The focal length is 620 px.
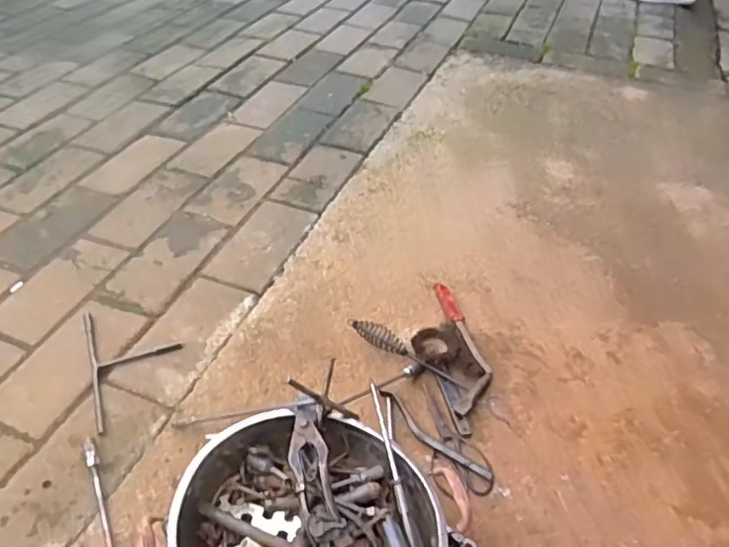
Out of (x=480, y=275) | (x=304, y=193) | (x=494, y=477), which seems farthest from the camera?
(x=304, y=193)

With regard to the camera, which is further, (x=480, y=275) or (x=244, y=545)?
(x=480, y=275)

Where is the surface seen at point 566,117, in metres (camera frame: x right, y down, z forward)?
(0.622, -0.484, 1.971)

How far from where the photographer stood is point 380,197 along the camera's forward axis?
1498 millimetres

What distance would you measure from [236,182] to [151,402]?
663mm

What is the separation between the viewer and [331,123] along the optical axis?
1.779 m

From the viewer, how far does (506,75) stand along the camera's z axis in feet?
7.278

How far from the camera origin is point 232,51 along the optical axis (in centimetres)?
212.1

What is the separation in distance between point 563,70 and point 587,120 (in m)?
0.382

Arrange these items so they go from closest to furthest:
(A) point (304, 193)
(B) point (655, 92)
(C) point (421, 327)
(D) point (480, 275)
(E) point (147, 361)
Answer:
1. (E) point (147, 361)
2. (C) point (421, 327)
3. (D) point (480, 275)
4. (A) point (304, 193)
5. (B) point (655, 92)

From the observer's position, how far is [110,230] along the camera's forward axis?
4.334 feet

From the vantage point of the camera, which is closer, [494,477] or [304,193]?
[494,477]

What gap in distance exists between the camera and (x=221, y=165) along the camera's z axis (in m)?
1.556

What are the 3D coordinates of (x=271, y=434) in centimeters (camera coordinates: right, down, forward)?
(-12.6, 21.8, 83.4)

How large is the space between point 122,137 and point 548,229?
110.8 centimetres

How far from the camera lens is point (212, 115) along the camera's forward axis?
1.775 meters

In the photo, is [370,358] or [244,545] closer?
[244,545]

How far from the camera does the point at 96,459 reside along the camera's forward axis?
0.888 meters

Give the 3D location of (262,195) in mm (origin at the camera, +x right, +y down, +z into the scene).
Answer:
(-240, -183, 1453)

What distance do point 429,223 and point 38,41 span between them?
5.330 feet

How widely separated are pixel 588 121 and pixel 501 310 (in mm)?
1026

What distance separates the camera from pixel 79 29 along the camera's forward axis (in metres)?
2.235

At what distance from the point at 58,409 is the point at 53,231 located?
502 mm
